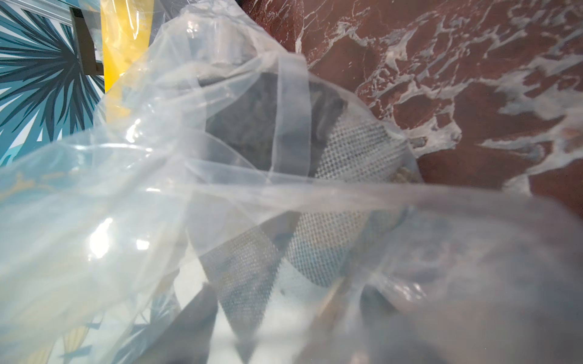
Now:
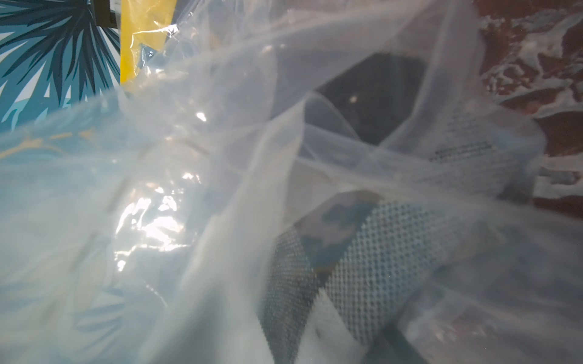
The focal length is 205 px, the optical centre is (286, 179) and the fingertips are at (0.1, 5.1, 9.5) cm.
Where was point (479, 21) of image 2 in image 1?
[362, 41]
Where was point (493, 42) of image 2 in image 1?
[371, 55]
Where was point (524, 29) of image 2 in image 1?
[386, 43]
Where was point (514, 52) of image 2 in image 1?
[383, 59]
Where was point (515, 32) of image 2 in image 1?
[382, 46]
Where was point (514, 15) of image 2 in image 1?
[380, 35]
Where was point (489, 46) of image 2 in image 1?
[370, 57]
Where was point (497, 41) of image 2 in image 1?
[373, 53]
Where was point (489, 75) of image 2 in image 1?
[372, 78]
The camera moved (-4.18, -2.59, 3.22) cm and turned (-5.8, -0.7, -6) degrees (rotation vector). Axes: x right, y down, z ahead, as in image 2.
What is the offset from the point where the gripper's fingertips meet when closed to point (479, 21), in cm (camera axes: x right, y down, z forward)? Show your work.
Same point in image 1: (362, 41)
Lens distortion: small
With the camera's turn undone = (362, 41) rotated by (5.8, 0.7, 6) degrees = (387, 18)
Disparity in x = 387 - 479 = -92 px
Pixels from centre = 387 - 286 = 101 px
Depth = (focal length * move right - pixels from centre * move ahead) / disparity = (205 * (-4.18) - 101 * 3.22) / (-92) = (-856.9 - 325.22) / (-92) = -1182.12 / (-92) = 12.8 cm
Right of the camera: about 12.1 cm
Down from the camera: about -9.2 cm
From the fingertips = (right, down, depth) - fingertips = (12.1, -9.2, 12.8) - (0.1, 5.1, 9.5) = (12.0, -14.3, 3.3) cm
Between the fingers? no
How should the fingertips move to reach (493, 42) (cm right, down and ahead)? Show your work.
Same point in image 1: (371, 55)
Lens distortion: small
With the camera's turn undone = (371, 55) rotated by (5.8, 0.7, 6) degrees = (395, 35)
Disparity in x = 395 - 493 = -98 px
Pixels from centre = 395 - 286 = 109 px
Depth = (focal length * move right - pixels from centre * move ahead) / disparity = (205 * (-4.18) - 109 * 3.22) / (-98) = (-856.9 - 350.98) / (-98) = -1207.88 / (-98) = 12.3 cm
Right of the camera: about 12.5 cm
Down from the camera: about -7.7 cm
From the fingertips = (right, down, depth) - fingertips = (12.5, -7.7, 12.3) - (0.1, 5.1, 9.5) = (12.4, -12.8, 2.8) cm
Between the fingers? no
